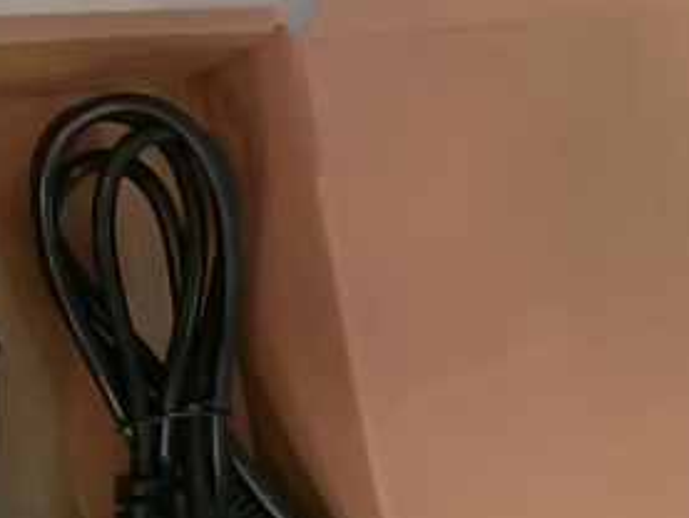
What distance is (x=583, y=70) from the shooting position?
0.32m

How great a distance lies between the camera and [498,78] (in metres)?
0.29

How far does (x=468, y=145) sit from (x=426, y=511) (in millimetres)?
104

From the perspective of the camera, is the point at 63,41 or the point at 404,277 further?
the point at 404,277

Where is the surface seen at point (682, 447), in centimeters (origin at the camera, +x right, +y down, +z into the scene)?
(11.0, 6.1, 32.7)

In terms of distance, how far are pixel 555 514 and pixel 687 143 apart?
0.14m

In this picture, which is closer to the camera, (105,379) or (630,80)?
(105,379)

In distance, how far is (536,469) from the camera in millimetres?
292

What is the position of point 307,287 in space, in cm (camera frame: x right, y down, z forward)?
(-1.0, 0.8, 26.9)

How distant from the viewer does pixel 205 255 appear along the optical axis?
10.30 inches

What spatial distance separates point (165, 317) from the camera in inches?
11.18

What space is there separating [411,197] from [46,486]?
12.8cm

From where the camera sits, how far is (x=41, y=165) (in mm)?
251

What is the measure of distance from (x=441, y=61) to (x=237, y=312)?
9.4cm

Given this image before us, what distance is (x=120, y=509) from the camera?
0.836 ft

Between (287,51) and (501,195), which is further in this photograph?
(501,195)

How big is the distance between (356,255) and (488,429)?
0.07m

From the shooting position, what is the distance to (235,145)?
0.916 ft

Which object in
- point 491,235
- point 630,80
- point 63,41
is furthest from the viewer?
point 630,80

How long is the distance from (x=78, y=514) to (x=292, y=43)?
0.466 ft

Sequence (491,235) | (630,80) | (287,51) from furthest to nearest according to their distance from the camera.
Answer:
(630,80) → (491,235) → (287,51)

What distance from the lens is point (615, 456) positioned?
1.015 ft

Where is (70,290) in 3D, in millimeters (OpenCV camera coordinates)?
(-73, 8, 258)
